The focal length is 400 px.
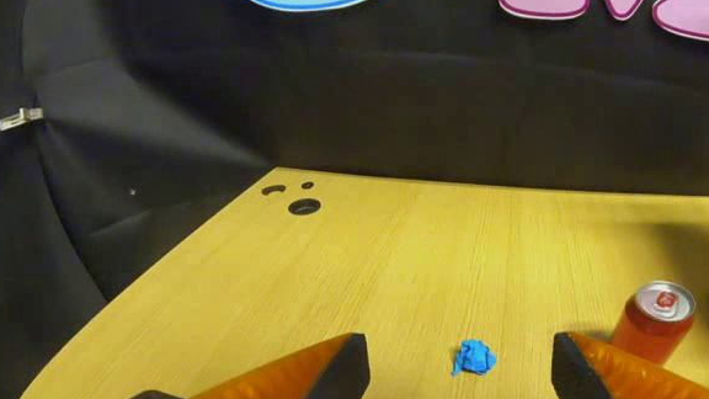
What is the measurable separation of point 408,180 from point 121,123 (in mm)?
567

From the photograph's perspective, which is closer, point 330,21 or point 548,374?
point 548,374

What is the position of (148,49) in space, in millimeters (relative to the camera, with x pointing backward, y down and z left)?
(-611, -289, 400)

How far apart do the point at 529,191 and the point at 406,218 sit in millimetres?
232

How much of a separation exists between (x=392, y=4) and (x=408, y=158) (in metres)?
0.281

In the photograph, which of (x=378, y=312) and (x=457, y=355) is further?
(x=378, y=312)

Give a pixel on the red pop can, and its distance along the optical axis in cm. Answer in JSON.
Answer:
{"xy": [654, 318], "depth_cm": 21.8}

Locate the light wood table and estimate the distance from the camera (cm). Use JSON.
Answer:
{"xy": [432, 253], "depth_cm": 51.3}

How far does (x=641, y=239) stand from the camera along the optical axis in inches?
18.39

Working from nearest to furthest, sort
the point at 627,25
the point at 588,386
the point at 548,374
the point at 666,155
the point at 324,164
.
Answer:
the point at 588,386
the point at 548,374
the point at 627,25
the point at 666,155
the point at 324,164

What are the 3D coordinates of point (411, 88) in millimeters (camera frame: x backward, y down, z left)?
(-547, -183, -79)

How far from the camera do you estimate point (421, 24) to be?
47.4cm

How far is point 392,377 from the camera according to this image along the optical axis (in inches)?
13.31

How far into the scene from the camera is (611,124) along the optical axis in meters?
0.475

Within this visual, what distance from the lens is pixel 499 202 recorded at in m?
0.615

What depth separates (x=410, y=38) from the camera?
494 millimetres

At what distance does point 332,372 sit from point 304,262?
1.299ft

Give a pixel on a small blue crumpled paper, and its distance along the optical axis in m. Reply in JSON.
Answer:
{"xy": [474, 358], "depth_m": 0.321}

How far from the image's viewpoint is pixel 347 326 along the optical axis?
0.407 meters

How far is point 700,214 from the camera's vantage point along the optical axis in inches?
19.21
